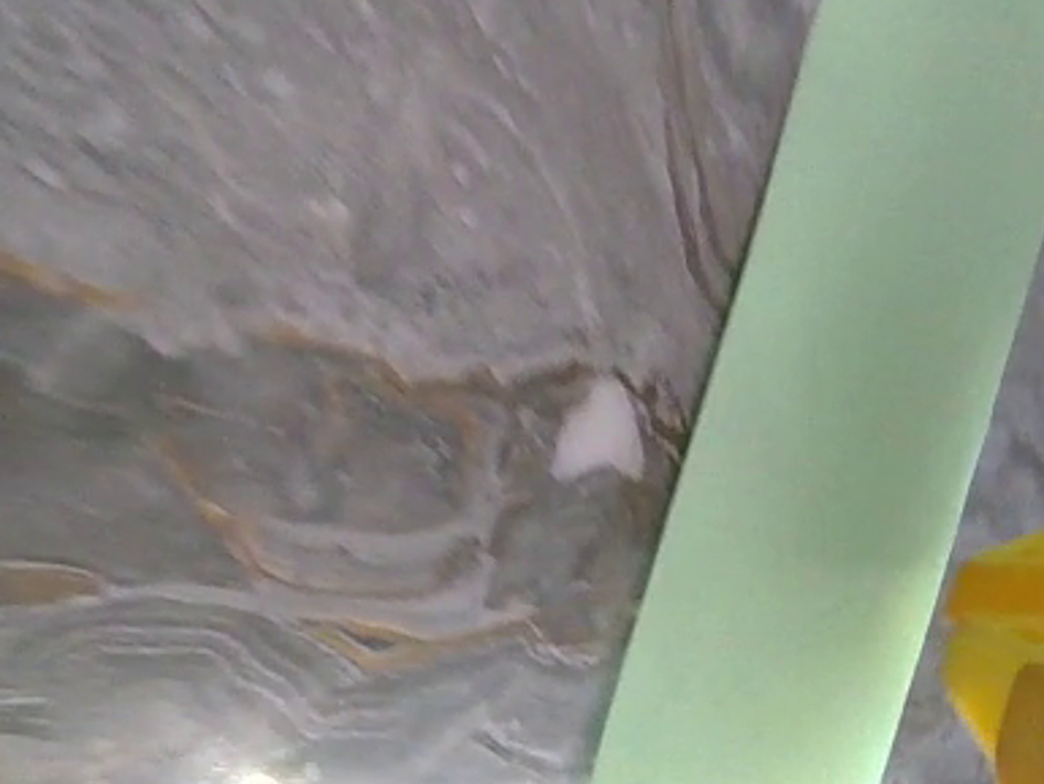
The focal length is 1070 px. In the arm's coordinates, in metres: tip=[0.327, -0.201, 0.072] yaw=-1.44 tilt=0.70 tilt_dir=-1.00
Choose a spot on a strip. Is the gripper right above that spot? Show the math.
Strip: at (871, 356)
Spot straight below the gripper: (191, 538)
Gap right in the image ≈ 0.152 m
Gap up in the image ≈ 0.006 m
Image right, in the arm's axes = (cos(yaw), sin(yaw)) = (cos(-1.44), sin(-1.44)) = (0.130, -0.991)
Image up, in the arm's axes = (-sin(yaw), cos(yaw)) = (0.991, 0.130)
Move = gap right × image right + gap up × image up = 0.152 × (0.130, -0.991) + 0.006 × (0.991, 0.130) = (0.026, -0.150) m
New position = tip + move = (0.327, -0.201) + (0.026, -0.150) = (0.353, -0.351) m
Length of the move = √(0.026² + (-0.150)²) = 0.152 m
Lined up (within 0.02 m)? 0.152 ≥ 0.02, so no
